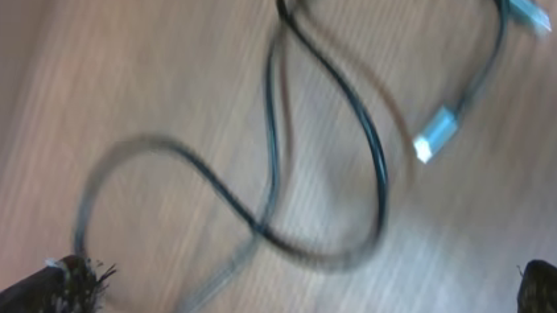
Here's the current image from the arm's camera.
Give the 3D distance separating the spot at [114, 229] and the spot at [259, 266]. 10.5 centimeters
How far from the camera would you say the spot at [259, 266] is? 26.9 centimeters
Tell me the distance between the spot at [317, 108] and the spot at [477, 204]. 10.3 centimeters
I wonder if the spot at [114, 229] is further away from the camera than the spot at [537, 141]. yes
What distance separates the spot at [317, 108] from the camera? 24.9 centimeters
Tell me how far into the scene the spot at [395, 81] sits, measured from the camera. 23.4 centimeters
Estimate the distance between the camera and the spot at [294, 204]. 25.8 centimeters
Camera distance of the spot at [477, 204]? 22.5 centimeters
